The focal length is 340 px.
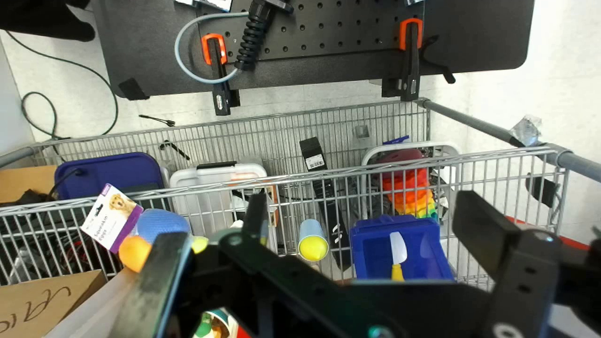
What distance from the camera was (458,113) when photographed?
3.050 ft

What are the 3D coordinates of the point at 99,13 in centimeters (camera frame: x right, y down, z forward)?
(-27.1, -21.1, 46.7)

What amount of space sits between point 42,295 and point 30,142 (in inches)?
35.02

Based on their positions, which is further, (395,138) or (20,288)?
(395,138)

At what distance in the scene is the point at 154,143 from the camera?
1.272 m

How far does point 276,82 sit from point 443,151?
2.452 feet

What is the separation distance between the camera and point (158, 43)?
18.81 inches

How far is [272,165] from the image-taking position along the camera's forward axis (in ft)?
4.125

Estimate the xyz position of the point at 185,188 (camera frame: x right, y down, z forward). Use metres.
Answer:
(-0.199, 0.034, 0.603)

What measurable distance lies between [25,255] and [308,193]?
858mm

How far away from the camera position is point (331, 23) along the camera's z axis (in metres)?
0.467

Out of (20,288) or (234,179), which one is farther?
(234,179)

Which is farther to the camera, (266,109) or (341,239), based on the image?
(266,109)

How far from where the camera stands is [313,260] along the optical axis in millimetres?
556

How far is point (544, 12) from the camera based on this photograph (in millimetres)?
1167

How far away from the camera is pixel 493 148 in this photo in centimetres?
127.8

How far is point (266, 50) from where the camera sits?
1.571 feet

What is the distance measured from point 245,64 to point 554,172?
561 millimetres

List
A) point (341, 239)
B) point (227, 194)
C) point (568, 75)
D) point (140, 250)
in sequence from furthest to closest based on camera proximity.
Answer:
point (568, 75) → point (341, 239) → point (227, 194) → point (140, 250)

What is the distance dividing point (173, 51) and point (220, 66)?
0.244 feet

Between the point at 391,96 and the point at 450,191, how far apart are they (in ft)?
2.206

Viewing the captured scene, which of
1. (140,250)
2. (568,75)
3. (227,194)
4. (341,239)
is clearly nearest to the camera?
(140,250)

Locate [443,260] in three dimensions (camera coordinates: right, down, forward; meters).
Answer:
(0.225, 0.143, 0.536)
